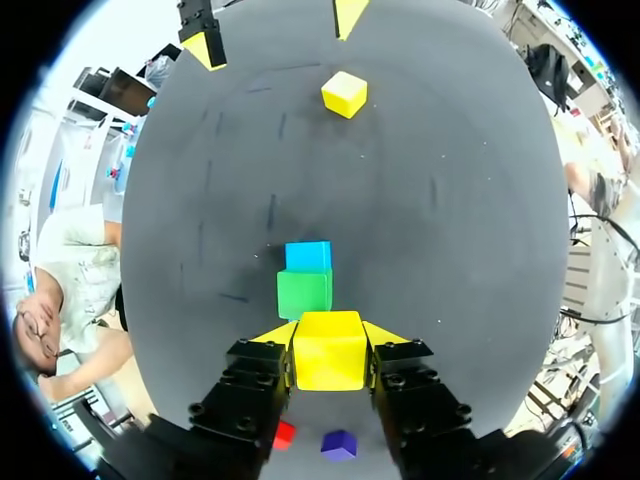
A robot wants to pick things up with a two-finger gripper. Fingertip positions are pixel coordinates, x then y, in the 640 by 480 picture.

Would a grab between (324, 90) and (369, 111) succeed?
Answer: Yes

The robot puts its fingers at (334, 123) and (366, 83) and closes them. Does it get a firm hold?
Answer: Yes

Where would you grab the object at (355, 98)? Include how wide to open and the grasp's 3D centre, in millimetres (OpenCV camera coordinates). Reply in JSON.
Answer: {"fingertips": [[318, 89], [371, 117]], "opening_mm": 64, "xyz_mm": [14, -138, 169]}

